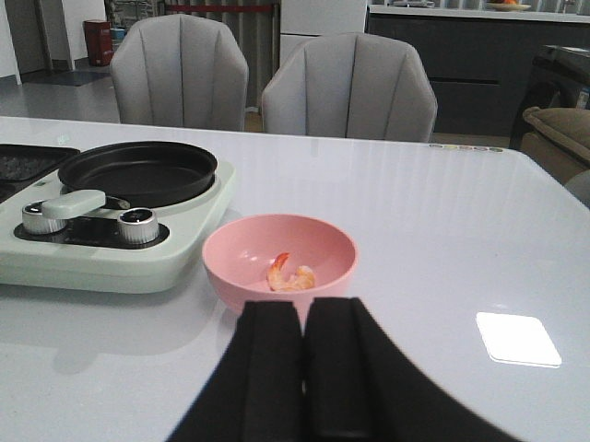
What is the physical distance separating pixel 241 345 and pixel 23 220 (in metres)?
0.372

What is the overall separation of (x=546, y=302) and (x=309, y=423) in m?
0.428

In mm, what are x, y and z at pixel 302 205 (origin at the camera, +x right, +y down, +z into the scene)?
(14, -6, 605)

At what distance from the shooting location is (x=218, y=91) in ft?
5.622

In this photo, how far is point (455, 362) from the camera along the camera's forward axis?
357 millimetres

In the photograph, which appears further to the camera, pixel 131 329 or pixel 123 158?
pixel 123 158

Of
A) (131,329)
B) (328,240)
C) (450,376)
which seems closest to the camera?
(450,376)

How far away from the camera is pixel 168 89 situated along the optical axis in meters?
1.737

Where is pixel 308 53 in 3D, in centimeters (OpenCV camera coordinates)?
(4.5, -44.6, 129.6)

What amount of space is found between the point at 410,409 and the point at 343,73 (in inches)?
51.98

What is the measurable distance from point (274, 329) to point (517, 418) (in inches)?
11.42

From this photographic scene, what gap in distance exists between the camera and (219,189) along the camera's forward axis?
496mm

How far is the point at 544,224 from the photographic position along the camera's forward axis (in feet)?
1.909

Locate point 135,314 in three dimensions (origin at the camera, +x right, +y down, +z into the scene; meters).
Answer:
(-0.135, 0.090, 0.394)

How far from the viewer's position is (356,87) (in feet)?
4.298

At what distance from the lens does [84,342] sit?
0.363 m

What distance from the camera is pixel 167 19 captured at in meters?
1.701

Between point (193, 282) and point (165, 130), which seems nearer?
point (193, 282)

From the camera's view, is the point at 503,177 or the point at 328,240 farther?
the point at 503,177

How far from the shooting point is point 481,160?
0.800 m

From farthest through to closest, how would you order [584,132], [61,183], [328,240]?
1. [584,132]
2. [61,183]
3. [328,240]

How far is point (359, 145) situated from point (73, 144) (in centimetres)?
51.4

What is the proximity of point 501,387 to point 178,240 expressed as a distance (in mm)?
278
